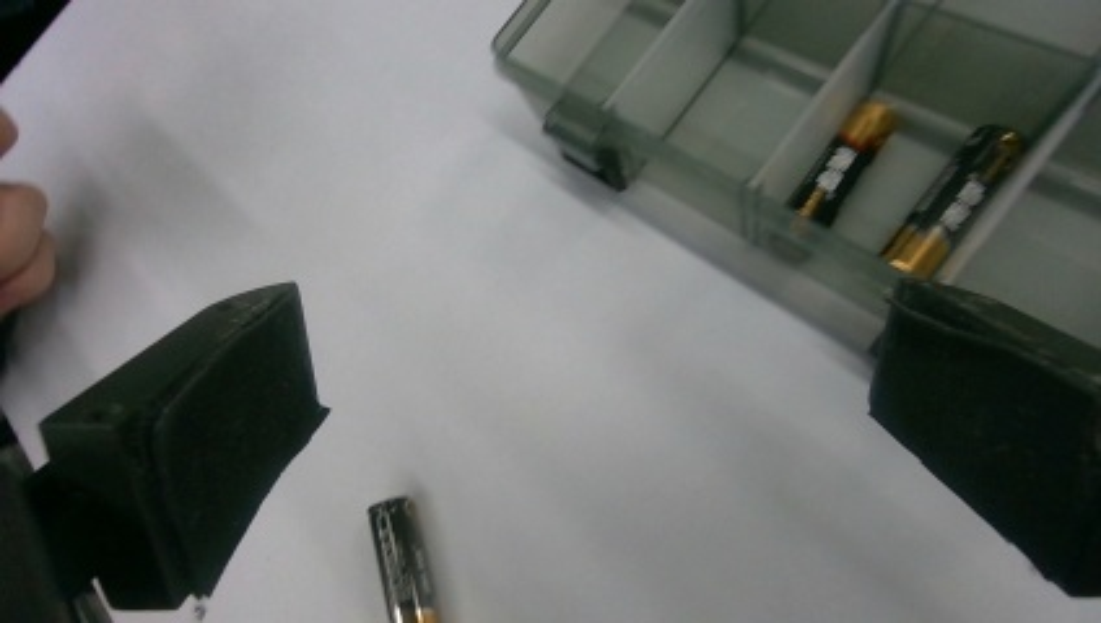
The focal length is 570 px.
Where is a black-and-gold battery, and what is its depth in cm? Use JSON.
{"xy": [816, 201], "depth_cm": 16.2}
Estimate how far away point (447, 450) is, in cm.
19.6
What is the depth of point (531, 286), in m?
0.202
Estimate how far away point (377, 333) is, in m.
0.217
